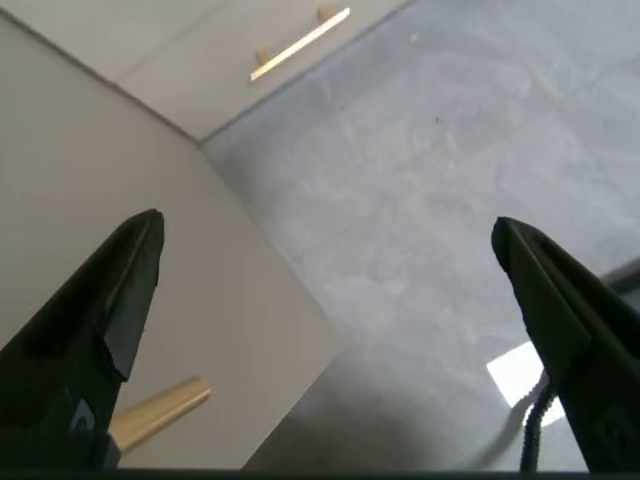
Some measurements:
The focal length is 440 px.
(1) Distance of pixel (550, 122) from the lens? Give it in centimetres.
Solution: 70.7 cm or so.
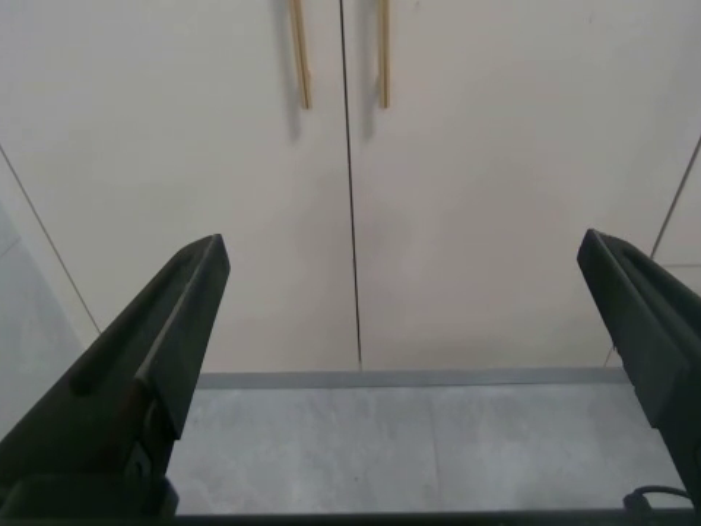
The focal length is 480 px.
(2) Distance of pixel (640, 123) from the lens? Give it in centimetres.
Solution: 51.5 cm or so.
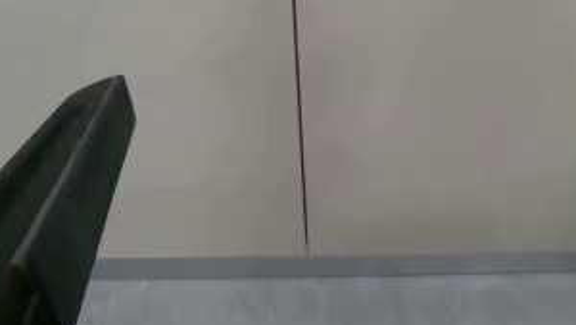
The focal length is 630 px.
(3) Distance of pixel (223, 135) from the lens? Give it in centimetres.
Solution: 67.1 cm or so.
